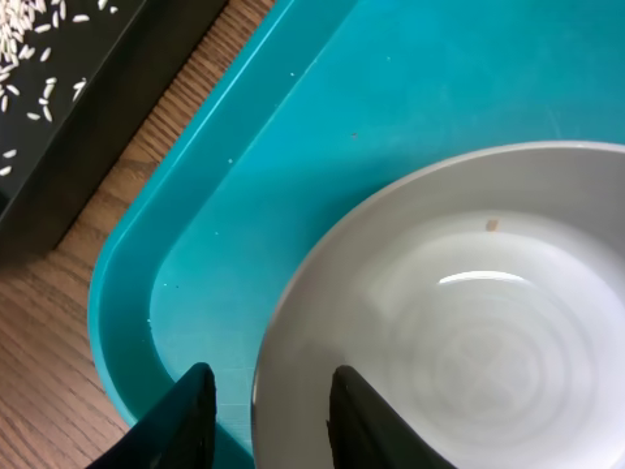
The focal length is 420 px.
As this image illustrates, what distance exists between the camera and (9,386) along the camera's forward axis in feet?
0.518

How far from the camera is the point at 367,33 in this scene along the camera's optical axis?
0.141 metres

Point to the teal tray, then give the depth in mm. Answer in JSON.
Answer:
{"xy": [248, 170], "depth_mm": 145}

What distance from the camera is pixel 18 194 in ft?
0.366

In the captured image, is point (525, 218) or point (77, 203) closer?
point (525, 218)

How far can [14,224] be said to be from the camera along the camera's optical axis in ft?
0.389

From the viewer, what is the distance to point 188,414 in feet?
0.229

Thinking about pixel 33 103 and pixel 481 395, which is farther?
pixel 33 103

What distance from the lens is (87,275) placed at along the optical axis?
6.07 inches

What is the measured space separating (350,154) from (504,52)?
0.056 meters

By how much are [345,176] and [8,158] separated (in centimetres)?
13.3

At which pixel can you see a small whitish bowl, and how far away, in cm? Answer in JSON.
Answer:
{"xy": [483, 340], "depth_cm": 11.9}

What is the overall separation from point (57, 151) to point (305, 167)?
3.01 inches

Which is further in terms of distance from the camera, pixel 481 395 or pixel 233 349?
pixel 233 349

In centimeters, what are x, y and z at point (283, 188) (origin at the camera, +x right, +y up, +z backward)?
(-1.0, 1.6, -14.4)

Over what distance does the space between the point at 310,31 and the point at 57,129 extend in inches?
3.27

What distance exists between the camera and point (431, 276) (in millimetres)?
119

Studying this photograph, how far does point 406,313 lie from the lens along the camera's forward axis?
0.396 feet

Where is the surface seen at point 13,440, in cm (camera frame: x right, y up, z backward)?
(-12.0, -8.3, -15.8)
